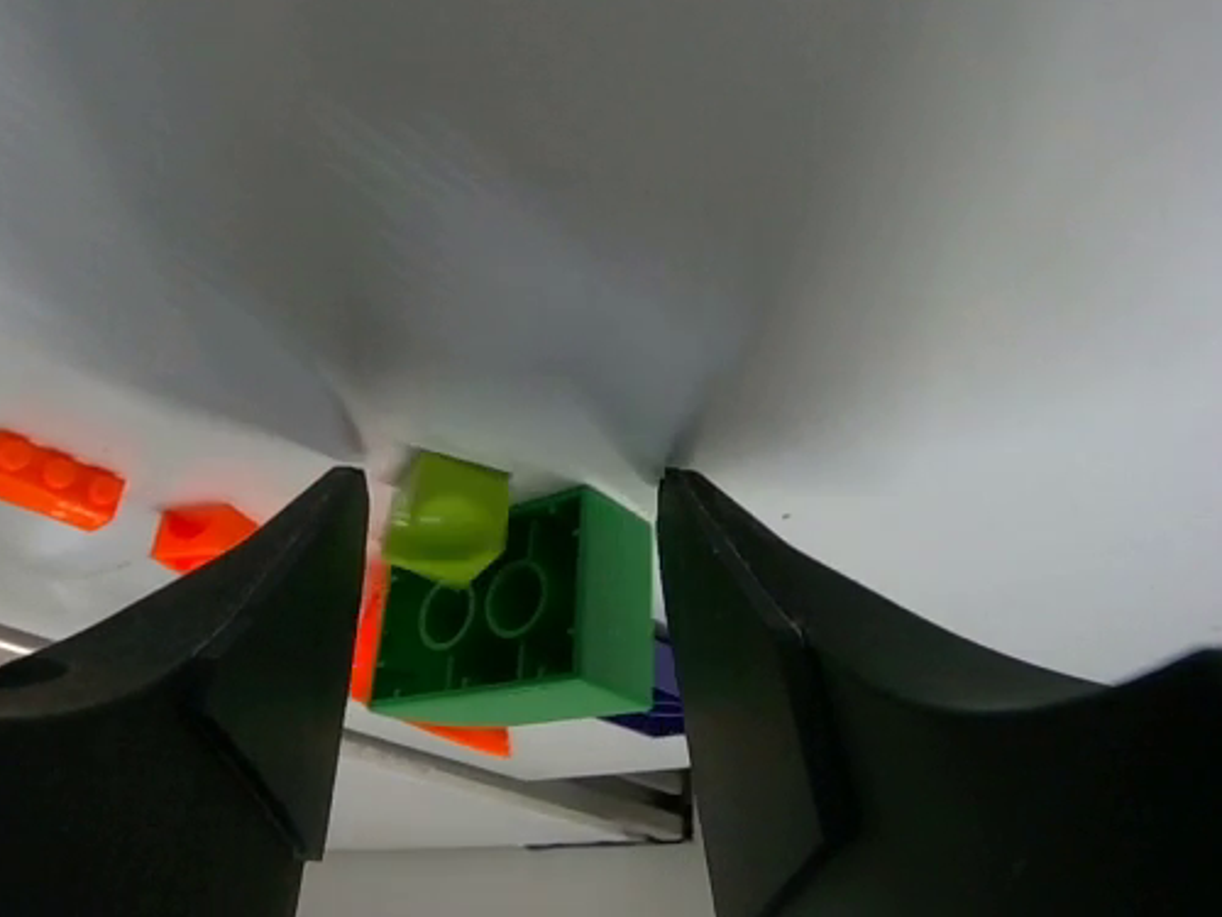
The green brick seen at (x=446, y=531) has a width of 0.018 m.
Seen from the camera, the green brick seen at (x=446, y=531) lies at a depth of 0.147 m.
